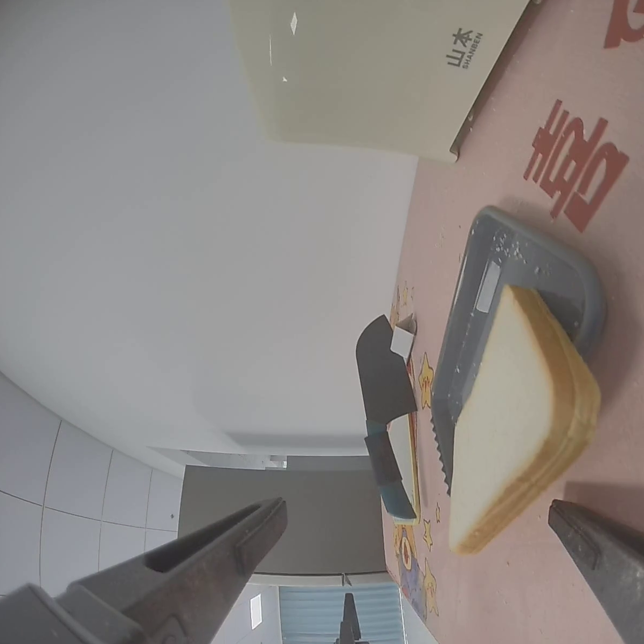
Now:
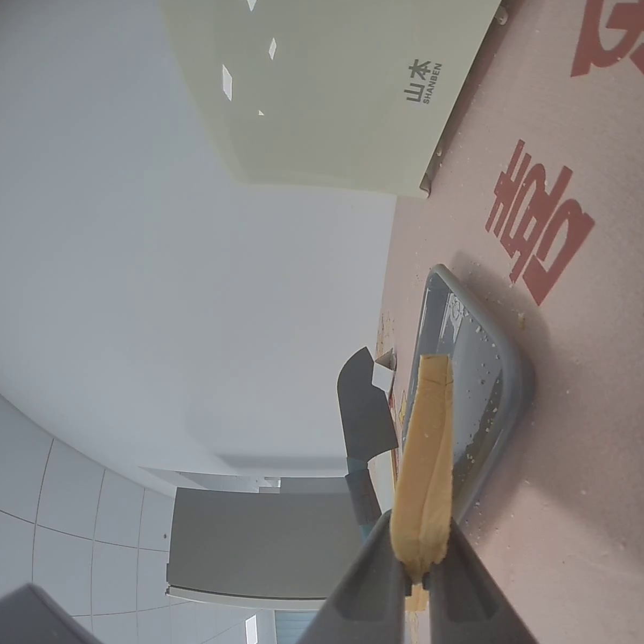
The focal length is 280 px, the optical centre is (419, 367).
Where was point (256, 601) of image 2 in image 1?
[264, 578]
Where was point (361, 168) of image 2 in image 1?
[394, 130]
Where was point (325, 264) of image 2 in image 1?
[342, 235]
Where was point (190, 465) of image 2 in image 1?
[198, 443]
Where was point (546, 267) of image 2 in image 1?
[587, 199]
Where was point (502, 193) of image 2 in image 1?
[540, 145]
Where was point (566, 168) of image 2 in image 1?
[602, 119]
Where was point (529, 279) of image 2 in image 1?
[571, 213]
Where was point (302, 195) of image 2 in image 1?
[321, 165]
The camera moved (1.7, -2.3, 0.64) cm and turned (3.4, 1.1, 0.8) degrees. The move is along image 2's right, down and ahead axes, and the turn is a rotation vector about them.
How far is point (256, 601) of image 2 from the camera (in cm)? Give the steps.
Same point in image 1: (264, 578)
Lens distortion: too large to triangulate
Estimated depth ~ 82.8 cm
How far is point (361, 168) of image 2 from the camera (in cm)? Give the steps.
Same point in image 1: (394, 130)
Lens distortion: too large to triangulate
Estimated depth ~ 17.0 cm
